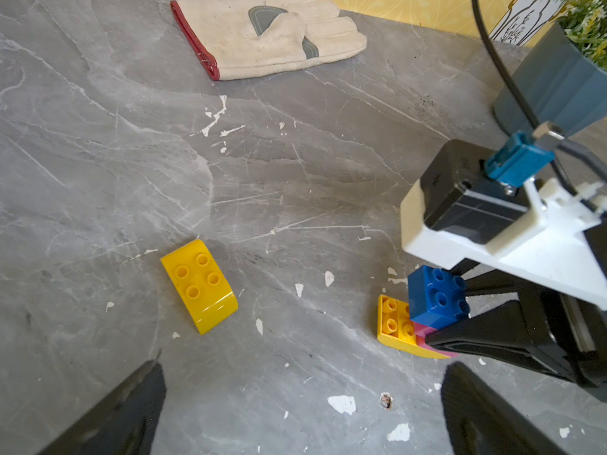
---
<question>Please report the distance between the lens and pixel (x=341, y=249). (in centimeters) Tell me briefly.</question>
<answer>The depth of pixel (x=341, y=249) is 27.7 centimetres.</answer>
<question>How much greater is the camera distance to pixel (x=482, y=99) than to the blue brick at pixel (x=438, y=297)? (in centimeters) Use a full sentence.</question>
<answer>The range offset of pixel (x=482, y=99) beyond the blue brick at pixel (x=438, y=297) is 27.8 centimetres.</answer>
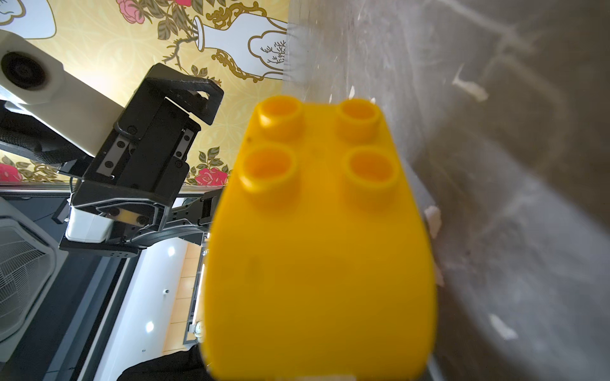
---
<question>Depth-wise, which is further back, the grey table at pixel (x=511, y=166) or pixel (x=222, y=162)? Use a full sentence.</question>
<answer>For the grey table at pixel (x=511, y=166) versus pixel (x=222, y=162), the deeper object is pixel (x=222, y=162).</answer>
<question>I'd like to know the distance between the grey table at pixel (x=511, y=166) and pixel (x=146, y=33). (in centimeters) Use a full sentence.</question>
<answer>The grey table at pixel (x=511, y=166) and pixel (x=146, y=33) sit about 71.1 centimetres from each other.</answer>
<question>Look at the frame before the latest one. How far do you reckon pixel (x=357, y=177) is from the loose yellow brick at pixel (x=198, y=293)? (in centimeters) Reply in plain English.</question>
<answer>Straight-line distance, pixel (x=357, y=177) to the loose yellow brick at pixel (x=198, y=293): 20.2 centimetres.</answer>
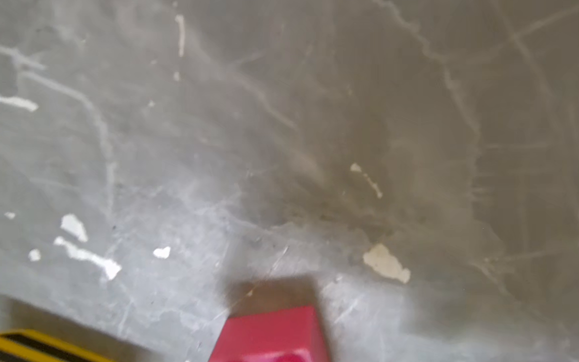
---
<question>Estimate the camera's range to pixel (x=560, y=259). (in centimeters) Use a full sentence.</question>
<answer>Relative to the camera, pixel (x=560, y=259) sits at a depth of 9.5 centimetres.</answer>
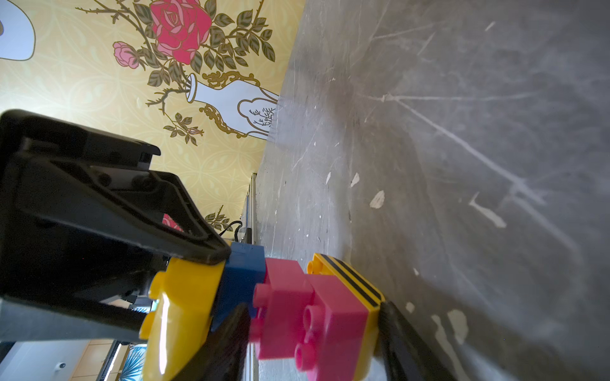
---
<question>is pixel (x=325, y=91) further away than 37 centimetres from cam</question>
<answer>No.</answer>
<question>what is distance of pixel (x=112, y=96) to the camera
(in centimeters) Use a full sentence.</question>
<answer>Seen from the camera, pixel (x=112, y=96) lies at a depth of 53.1 centimetres.</answer>
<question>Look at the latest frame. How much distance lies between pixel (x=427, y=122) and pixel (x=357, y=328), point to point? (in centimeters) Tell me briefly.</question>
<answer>The 3D distance between pixel (x=427, y=122) and pixel (x=357, y=328) comes to 9.4 centimetres.</answer>
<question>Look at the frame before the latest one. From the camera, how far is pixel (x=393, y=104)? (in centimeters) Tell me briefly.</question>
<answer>Pixel (x=393, y=104) has a depth from the camera of 9.0 centimetres.</answer>
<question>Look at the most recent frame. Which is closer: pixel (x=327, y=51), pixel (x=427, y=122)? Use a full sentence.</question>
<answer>Pixel (x=327, y=51) and pixel (x=427, y=122) differ in depth, and the closer of them is pixel (x=427, y=122).</answer>
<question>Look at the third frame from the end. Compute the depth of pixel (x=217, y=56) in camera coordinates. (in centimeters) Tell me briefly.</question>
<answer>Along the camera's viewing axis, pixel (x=217, y=56) is 53.8 centimetres out.</answer>
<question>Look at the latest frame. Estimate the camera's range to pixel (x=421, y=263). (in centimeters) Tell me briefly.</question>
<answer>The picture puts pixel (x=421, y=263) at a depth of 9.7 centimetres.</answer>
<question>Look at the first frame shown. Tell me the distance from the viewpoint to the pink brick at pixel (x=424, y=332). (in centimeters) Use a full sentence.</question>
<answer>The distance from the camera to the pink brick at pixel (x=424, y=332) is 21.4 centimetres.</answer>
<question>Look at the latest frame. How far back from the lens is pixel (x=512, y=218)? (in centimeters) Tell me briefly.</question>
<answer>Pixel (x=512, y=218) lies at roughly 7.0 centimetres from the camera.</answer>
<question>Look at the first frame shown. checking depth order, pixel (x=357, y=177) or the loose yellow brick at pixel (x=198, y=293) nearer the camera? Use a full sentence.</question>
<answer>Of pixel (x=357, y=177) and the loose yellow brick at pixel (x=198, y=293), the shallower in depth is the loose yellow brick at pixel (x=198, y=293).</answer>
